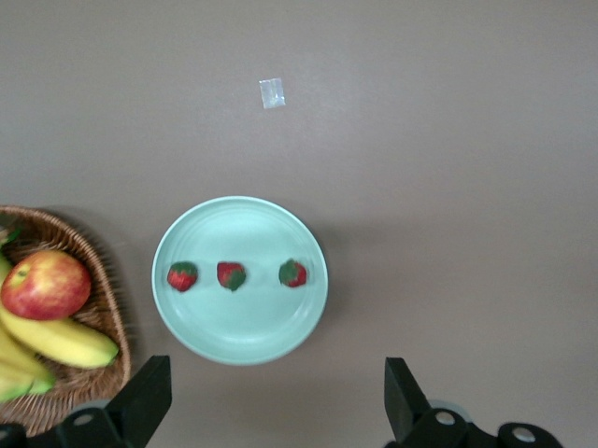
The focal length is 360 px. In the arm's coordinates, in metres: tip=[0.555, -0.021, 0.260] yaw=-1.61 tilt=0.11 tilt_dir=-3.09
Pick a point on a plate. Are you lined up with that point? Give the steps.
Plate: pixel (252, 324)
Where the gripper would land: (290, 237)
Error right in the picture ≈ -0.049 m
Error up in the picture ≈ -0.107 m
Picture right, in the arm's axes = (cos(yaw), sin(yaw)) = (cos(-1.61), sin(-1.61)) = (-0.039, -0.999)
Picture up, in the arm's axes = (-sin(yaw), cos(yaw)) = (0.999, -0.039)
Move = error right · picture right + error up · picture up = -0.049 · (-0.039, -0.999) + (-0.107) · (0.999, -0.039) = (-0.105, 0.053) m
Goal = tip + move = (0.555, -0.021) + (-0.105, 0.053) = (0.450, 0.032) m
Distance to move = √((-0.105)² + 0.053²) = 0.118 m
Lined up (within 0.02 m)? 0.118 ≥ 0.02, so no
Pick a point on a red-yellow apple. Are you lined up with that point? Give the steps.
Red-yellow apple: pixel (47, 287)
Where the gripper would land: (290, 237)
Error right in the picture ≈ -0.241 m
Error up in the picture ≈ -0.029 m
Picture right, in the arm's axes = (cos(yaw), sin(yaw)) = (cos(-1.61), sin(-1.61)) = (-0.039, -0.999)
Picture up, in the arm's axes = (-sin(yaw), cos(yaw)) = (0.999, -0.039)
Move = error right · picture right + error up · picture up = -0.241 · (-0.039, -0.999) + (-0.029) · (0.999, -0.039) = (-0.020, 0.242) m
Goal = tip + move = (0.555, -0.021) + (-0.020, 0.242) = (0.535, 0.221) m
Distance to move = √((-0.020)² + 0.242²) = 0.243 m
Lined up (within 0.02 m)? 0.243 ≥ 0.02, so no
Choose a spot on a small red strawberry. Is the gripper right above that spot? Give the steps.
Small red strawberry: pixel (183, 275)
Where the gripper would land: (290, 237)
Error right in the picture ≈ -0.119 m
Error up in the picture ≈ -0.035 m
Picture right, in the arm's axes = (cos(yaw), sin(yaw)) = (cos(-1.61), sin(-1.61)) = (-0.039, -0.999)
Picture up, in the arm's axes = (-sin(yaw), cos(yaw)) = (0.999, -0.039)
Move = error right · picture right + error up · picture up = -0.119 · (-0.039, -0.999) + (-0.035) · (0.999, -0.039) = (-0.030, 0.120) m
Goal = tip + move = (0.555, -0.021) + (-0.030, 0.120) = (0.525, 0.099) m
Distance to move = √((-0.030)² + 0.120²) = 0.124 m
Lined up (within 0.02 m)? 0.124 ≥ 0.02, so no
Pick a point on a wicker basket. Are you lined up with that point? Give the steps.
Wicker basket: pixel (79, 386)
Where the gripper would land: (290, 237)
Error right in the picture ≈ -0.263 m
Error up in the picture ≈ -0.179 m
Picture right, in the arm's axes = (cos(yaw), sin(yaw)) = (cos(-1.61), sin(-1.61)) = (-0.039, -0.999)
Picture up, in the arm's axes = (-sin(yaw), cos(yaw)) = (0.999, -0.039)
Move = error right · picture right + error up · picture up = -0.263 · (-0.039, -0.999) + (-0.179) · (0.999, -0.039) = (-0.169, 0.270) m
Goal = tip + move = (0.555, -0.021) + (-0.169, 0.270) = (0.386, 0.249) m
Distance to move = √((-0.169)² + 0.270²) = 0.319 m
Lined up (within 0.02 m)? 0.319 ≥ 0.02, so no
